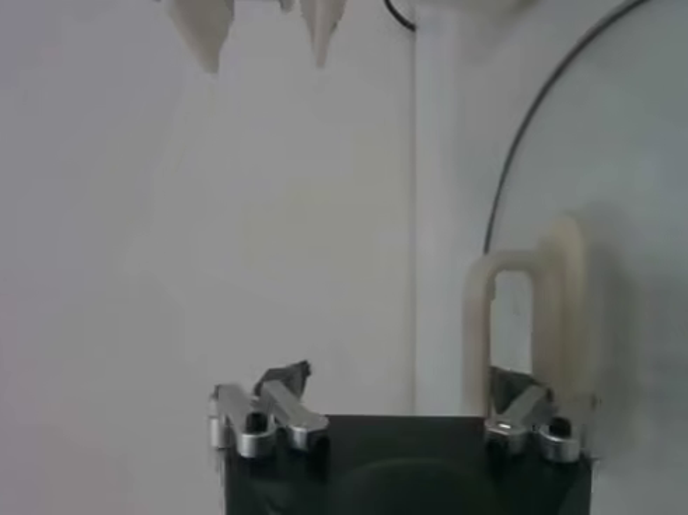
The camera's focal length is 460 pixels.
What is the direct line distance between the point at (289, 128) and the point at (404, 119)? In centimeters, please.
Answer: Straight line: 13 centimeters.
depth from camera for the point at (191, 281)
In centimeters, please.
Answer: 53 centimeters or so.
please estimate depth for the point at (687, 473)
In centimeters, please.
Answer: That's 16 centimeters.
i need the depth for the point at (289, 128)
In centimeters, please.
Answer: 53 centimeters from the camera.
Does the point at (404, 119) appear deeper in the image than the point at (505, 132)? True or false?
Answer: true
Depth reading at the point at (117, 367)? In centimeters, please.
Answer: The point at (117, 367) sits about 53 centimeters away.
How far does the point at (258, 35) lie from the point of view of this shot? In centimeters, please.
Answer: About 53 centimeters from the camera.
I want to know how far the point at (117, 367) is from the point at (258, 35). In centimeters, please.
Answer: They're about 40 centimeters apart.
